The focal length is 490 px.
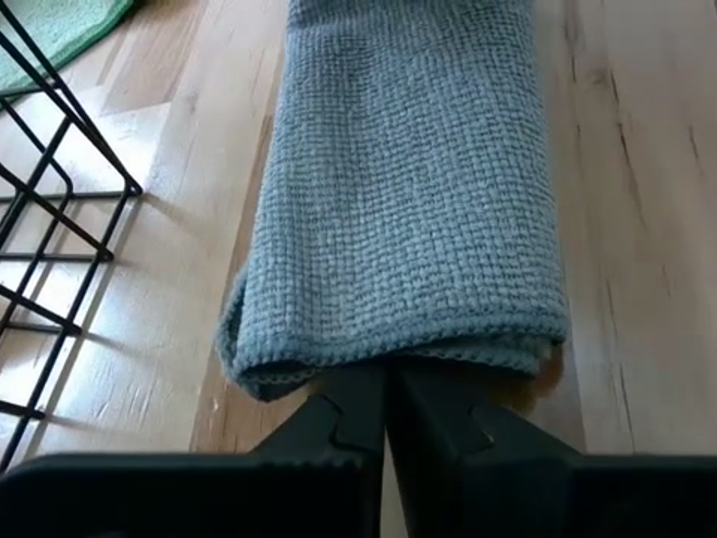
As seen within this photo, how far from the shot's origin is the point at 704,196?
9.5 centimetres

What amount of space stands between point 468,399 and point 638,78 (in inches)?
3.48

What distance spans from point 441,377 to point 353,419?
0.073 feet

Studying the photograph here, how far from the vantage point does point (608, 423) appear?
7.6 centimetres

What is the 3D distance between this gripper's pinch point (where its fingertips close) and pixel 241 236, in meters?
0.050

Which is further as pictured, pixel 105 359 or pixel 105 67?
pixel 105 67

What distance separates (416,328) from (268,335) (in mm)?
28

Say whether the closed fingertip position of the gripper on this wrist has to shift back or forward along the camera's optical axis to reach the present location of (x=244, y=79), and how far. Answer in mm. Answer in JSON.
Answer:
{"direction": "forward", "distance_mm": 44}

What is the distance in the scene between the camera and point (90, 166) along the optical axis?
15.8 cm

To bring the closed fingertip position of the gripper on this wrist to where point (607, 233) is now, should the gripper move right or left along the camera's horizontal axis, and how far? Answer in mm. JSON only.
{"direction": "right", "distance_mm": 42}

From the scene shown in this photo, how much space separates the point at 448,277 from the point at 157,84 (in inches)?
5.20

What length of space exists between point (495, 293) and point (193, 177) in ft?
0.310

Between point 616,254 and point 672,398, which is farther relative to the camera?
point 616,254

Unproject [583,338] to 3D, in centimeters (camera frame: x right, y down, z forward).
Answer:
(4.2, 1.3, 9.2)

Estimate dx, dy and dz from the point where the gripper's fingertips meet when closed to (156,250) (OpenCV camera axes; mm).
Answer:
(-63, -25, 21)

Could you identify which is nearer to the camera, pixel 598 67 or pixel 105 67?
pixel 598 67

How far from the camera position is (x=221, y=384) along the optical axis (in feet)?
0.350

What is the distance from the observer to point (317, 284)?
0.330 feet

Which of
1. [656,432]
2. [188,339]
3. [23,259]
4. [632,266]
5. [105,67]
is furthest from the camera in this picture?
[105,67]

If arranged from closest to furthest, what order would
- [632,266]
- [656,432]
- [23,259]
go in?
[656,432]
[632,266]
[23,259]

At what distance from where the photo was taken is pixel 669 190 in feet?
0.322

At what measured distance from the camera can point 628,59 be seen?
0.115 m

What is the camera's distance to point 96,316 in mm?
127

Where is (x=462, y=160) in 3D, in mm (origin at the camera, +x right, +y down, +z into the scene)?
(23, -24, 106)

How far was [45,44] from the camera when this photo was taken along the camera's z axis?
0.205 m

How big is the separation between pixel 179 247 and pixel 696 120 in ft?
0.409

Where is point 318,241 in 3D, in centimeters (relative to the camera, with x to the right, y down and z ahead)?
(-0.9, -0.6, 10.6)
